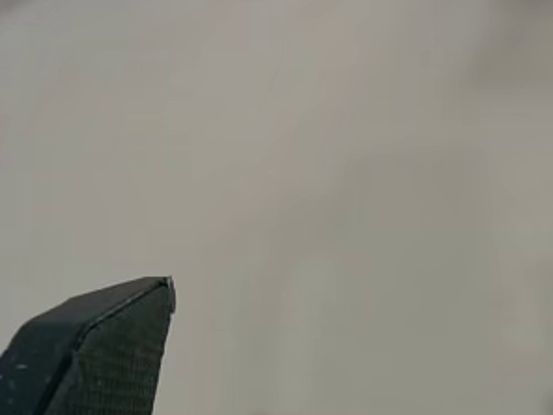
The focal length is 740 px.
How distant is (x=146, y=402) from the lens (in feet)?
0.314

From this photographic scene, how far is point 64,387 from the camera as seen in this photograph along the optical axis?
70 millimetres

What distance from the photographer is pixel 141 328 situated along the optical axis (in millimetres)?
93

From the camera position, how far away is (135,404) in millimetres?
90
